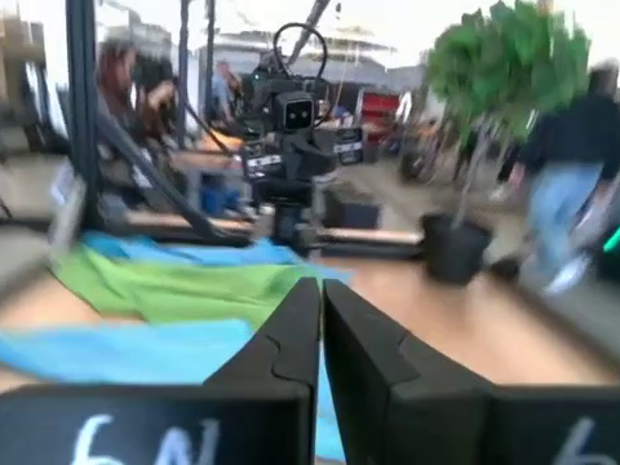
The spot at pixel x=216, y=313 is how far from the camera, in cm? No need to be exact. 51 cm
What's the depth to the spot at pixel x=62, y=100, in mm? 680 mm
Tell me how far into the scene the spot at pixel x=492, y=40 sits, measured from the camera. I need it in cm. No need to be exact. 59 cm
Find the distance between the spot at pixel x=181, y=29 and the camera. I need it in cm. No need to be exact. 324 cm
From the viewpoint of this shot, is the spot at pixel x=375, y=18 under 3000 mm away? No
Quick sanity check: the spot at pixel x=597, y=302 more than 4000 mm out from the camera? No
